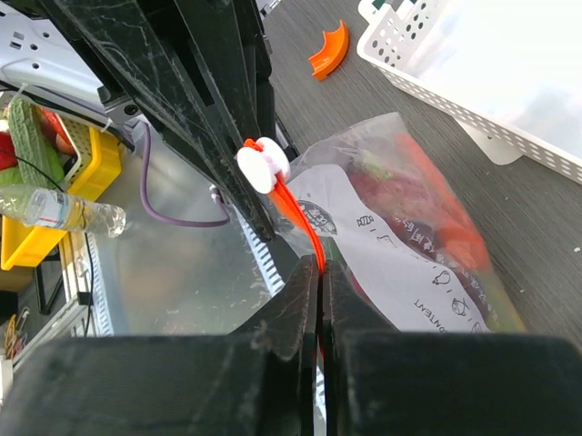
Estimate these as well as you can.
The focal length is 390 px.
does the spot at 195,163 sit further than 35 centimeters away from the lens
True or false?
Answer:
false
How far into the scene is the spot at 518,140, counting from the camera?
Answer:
Somewhere near 34.8 centimeters.
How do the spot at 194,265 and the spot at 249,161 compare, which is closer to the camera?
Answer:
Looks like the spot at 249,161.
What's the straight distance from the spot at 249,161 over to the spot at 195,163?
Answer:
Close to 4.9 centimeters.
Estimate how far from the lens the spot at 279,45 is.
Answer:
It's roughly 64.7 centimeters from the lens.
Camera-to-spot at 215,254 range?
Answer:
62.4 centimeters.
